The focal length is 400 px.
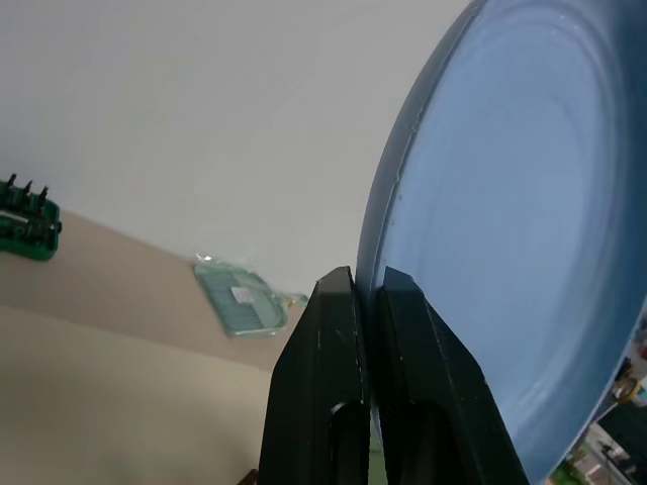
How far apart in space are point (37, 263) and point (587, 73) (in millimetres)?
475

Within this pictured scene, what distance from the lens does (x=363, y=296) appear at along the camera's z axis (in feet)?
0.27

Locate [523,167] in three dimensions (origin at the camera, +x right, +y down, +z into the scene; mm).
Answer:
(70, -28, 140)

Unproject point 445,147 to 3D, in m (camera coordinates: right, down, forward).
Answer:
(0.034, -0.028, 0.112)

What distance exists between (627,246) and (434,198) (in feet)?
0.46

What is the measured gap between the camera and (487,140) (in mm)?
125

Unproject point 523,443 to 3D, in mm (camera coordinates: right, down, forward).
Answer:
(87, 87, 173)

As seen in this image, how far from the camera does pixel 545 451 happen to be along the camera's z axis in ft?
0.57

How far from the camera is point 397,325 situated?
71mm

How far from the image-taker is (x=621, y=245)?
19.2 cm

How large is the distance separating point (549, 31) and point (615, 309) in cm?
13.8

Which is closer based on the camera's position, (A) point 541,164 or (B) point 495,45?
(B) point 495,45

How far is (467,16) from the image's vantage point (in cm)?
8.9

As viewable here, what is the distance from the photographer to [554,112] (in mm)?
144

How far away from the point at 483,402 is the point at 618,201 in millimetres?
175

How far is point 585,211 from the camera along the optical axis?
0.592 ft

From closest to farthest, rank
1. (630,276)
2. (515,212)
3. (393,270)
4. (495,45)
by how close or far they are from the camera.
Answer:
(393,270), (495,45), (515,212), (630,276)

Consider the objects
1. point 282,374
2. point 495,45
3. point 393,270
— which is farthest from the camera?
point 495,45

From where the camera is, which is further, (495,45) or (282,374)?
(495,45)

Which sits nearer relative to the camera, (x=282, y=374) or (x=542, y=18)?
(x=282, y=374)

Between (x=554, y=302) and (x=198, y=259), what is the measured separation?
56.7 centimetres

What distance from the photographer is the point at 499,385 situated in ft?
0.55

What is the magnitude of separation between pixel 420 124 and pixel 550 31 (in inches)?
3.35
